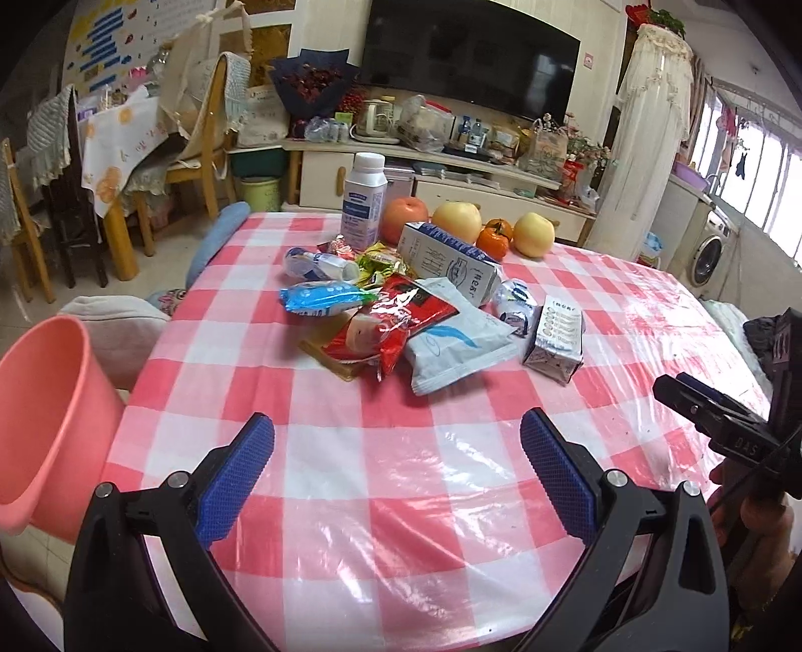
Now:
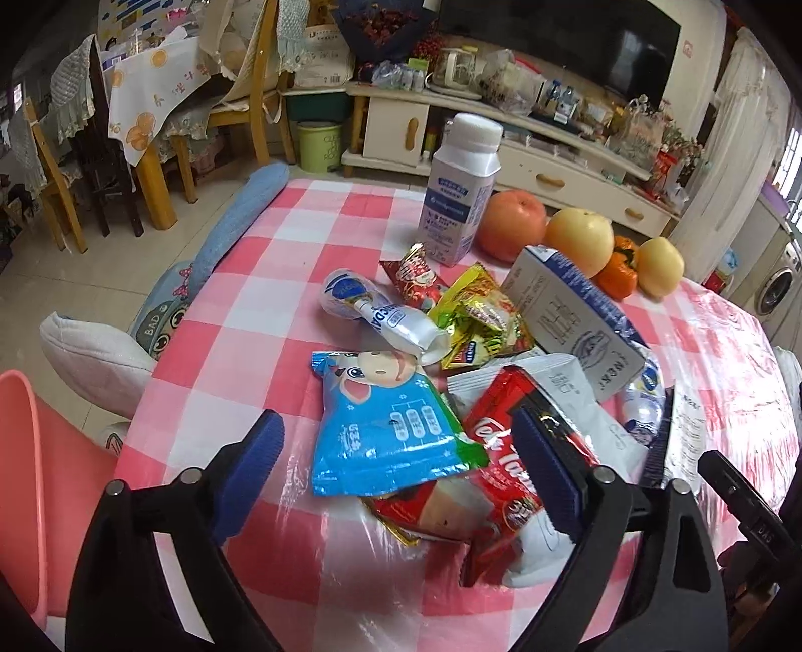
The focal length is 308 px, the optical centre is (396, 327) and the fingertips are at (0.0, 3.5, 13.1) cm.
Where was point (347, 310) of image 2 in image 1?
[300, 263]
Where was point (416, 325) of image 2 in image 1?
[336, 260]
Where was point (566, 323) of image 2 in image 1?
[437, 261]
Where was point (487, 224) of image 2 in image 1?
[386, 221]
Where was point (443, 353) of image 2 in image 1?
[357, 280]
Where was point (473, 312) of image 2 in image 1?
[372, 257]
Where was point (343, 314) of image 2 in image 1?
[298, 272]
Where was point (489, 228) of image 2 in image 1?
[388, 223]
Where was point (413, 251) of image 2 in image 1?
[337, 238]
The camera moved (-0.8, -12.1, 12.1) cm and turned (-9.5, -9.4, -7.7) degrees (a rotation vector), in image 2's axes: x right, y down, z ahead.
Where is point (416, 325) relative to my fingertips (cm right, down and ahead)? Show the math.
In image 1: (336, 260)
Lens distortion: small
Without the rotation = (336, 260) rotated by (9.5, 9.4, 7.7) degrees = (399, 201)
Disparity in y = 201 - 325 = -124 px
Pixels from centre = 201 - 327 = -126 px
Depth = (focal length * move down - pixels from centre * move ahead) / disparity = (308 * (-12.1) - (-126) * 12.1) / (-124) = (-3726.8 - (-1524.6)) / (-124) = -2202.2 / (-124) = 17.8 cm
Right of the camera = (x - centre x) * depth / focal length = (416 - 396) * 17.8 / 308 = 1.2 cm
Down from the camera = (y - centre y) * depth / focal length = (325 - 327) * 17.8 / 308 = -0.1 cm
From the fingertips = (right, down, depth) - fingertips = (1.2, -0.1, 17.8) - (0.0, 3.5, 13.1) = (1.2, -3.6, 4.7) cm
Between the fingers? no
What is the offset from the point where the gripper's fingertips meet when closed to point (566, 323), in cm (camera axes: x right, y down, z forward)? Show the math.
In image 1: (437, 261)
Lens distortion: noticeable, but triangulation still works here
Without the rotation = (437, 261) rotated by (9.5, 9.4, 7.7) degrees = (507, 212)
Disparity in y = 212 - 323 = -111 px
Pixels from centre = 212 - 327 = -115 px
Depth = (focal length * move down - pixels from centre * move ahead) / disparity = (308 * (-12.1) - (-115) * 12.1) / (-111) = (-3726.8 - (-1391.5)) / (-111) = -2335.3 / (-111) = 21.0 cm
Right of the camera ~ 13.0 cm
Down from the camera ~ -0.3 cm
From the fingertips = (right, down, depth) - fingertips = (13.0, -0.3, 21.0) - (0.0, 3.5, 13.1) = (13.0, -3.8, 7.9) cm
Between the fingers? no
